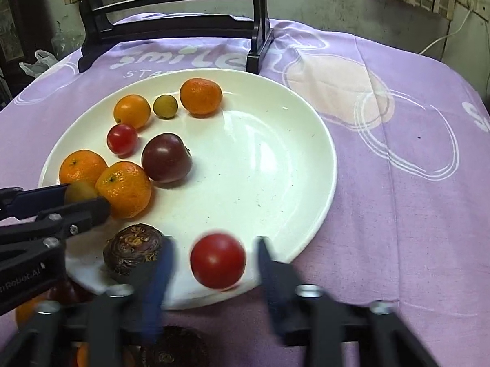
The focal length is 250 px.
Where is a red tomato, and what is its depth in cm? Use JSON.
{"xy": [217, 260], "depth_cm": 9.9}
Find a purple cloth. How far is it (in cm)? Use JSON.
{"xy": [418, 228], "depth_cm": 15.6}
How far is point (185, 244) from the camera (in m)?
0.17
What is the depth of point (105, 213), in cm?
14.9
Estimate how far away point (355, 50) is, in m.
0.33
